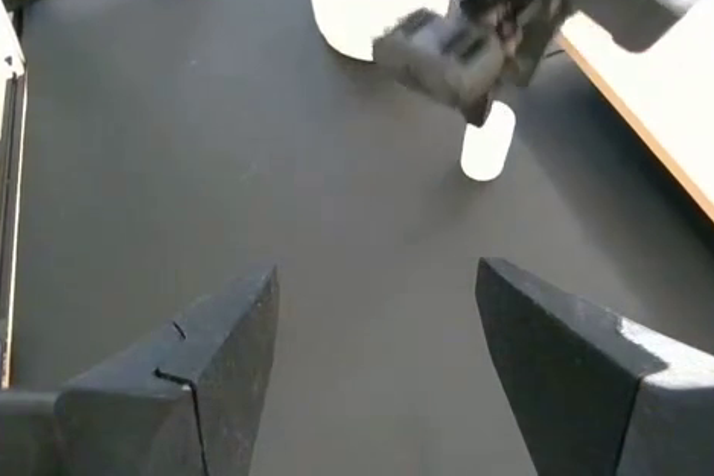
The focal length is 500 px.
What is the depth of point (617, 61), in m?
0.380
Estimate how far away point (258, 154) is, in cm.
43.2
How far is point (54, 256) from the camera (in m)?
0.404
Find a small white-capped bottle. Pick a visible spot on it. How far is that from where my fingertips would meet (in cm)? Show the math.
Where the fingertips would meet: at (390, 288), depth ≈ 10.9 cm
Small white-capped bottle: at (478, 154), depth ≈ 37.3 cm
Ahead = object depth − fingertip depth = 37.3 − 10.9 = 26.4 cm
Right of the fingertips ≈ 9.2 cm
Down from the fingertips ≈ -5.5 cm
Total distance = √(ahead² + right² + down²) = √(26.4² + 9.2² + (-5.5)²) = 28.5 cm
